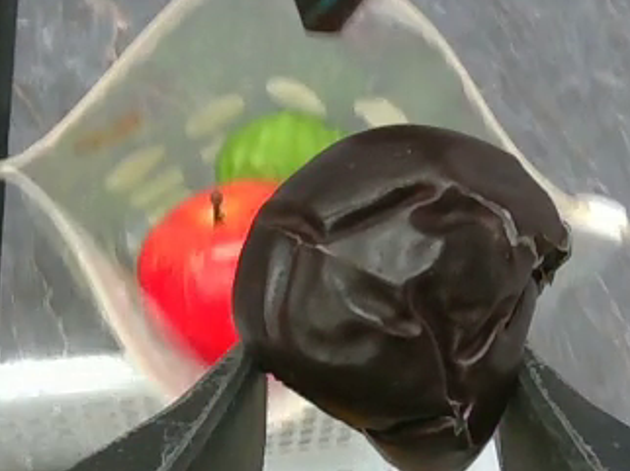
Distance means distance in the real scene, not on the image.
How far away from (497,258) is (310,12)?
0.538 ft

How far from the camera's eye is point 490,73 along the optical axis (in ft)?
1.778

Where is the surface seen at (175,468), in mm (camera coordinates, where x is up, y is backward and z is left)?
(-27, -89, 16)

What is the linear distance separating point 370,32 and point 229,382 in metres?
0.188

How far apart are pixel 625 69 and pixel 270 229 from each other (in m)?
0.507

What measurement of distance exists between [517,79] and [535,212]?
44.7cm

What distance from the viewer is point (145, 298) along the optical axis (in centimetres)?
28.1

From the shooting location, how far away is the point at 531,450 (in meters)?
0.090

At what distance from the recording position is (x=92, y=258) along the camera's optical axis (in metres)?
0.257

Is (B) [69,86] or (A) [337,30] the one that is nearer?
(A) [337,30]

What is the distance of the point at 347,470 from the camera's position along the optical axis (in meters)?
0.421

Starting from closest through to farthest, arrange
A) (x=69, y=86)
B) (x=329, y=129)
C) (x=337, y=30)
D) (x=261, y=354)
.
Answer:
(x=261, y=354) < (x=337, y=30) < (x=329, y=129) < (x=69, y=86)

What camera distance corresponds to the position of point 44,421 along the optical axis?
34.1 centimetres

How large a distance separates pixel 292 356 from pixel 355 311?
14 mm

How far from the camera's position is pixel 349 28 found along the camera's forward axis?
0.279 meters

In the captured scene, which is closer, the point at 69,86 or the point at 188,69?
the point at 188,69

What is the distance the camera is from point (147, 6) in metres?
0.529

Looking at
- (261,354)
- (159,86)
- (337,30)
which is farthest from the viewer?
(159,86)

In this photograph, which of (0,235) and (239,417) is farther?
(0,235)

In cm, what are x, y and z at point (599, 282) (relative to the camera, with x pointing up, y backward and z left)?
(-3.1, -48.8, -18.8)

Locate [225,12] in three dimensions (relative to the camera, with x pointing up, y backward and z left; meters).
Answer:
(0.078, -0.275, 0.030)

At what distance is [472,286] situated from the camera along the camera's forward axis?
4.55 inches

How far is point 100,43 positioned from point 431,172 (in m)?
0.435
